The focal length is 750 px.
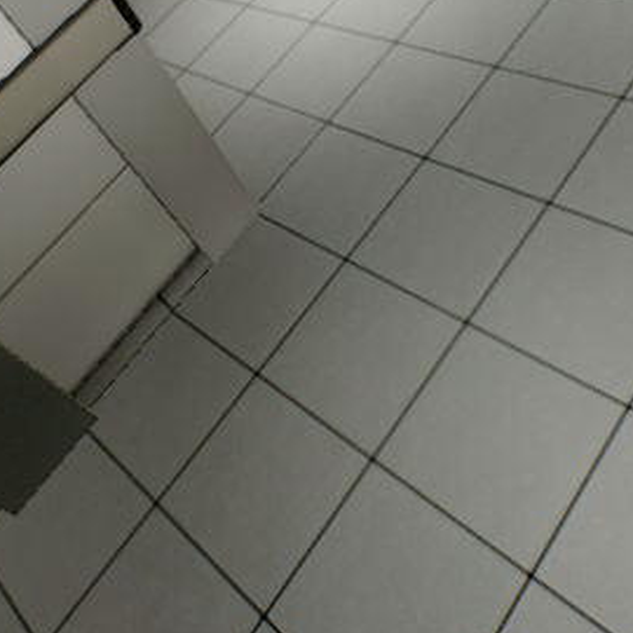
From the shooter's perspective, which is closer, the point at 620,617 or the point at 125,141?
the point at 620,617

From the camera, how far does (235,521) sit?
7.82 feet

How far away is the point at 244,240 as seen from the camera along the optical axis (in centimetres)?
290

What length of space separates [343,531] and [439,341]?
62 centimetres

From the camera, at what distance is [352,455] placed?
7.70ft

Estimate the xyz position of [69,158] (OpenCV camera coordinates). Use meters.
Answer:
(-0.77, -0.50, 2.24)

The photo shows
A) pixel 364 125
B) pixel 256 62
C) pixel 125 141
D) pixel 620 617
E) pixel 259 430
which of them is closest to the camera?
pixel 620 617

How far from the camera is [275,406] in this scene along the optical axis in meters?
2.51

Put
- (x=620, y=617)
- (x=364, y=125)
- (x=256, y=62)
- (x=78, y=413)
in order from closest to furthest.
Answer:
(x=620, y=617), (x=78, y=413), (x=364, y=125), (x=256, y=62)

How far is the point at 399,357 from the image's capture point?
2.44 metres

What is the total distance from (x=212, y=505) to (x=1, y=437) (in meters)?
0.71

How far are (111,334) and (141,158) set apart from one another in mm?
667

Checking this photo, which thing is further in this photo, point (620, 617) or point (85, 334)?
point (85, 334)

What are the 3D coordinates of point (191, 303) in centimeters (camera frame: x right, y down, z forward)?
(-48, -7, 285)

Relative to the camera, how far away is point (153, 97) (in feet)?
7.65

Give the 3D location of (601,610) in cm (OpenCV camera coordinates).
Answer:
(65, 64, 196)

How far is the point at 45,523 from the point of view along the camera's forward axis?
261 cm

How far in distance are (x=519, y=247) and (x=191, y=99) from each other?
1.80m

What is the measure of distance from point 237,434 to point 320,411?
28cm

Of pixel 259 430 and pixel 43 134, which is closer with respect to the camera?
pixel 43 134

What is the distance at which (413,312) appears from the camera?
2.49 meters

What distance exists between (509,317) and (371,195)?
717 mm

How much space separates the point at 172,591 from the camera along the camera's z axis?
235 cm
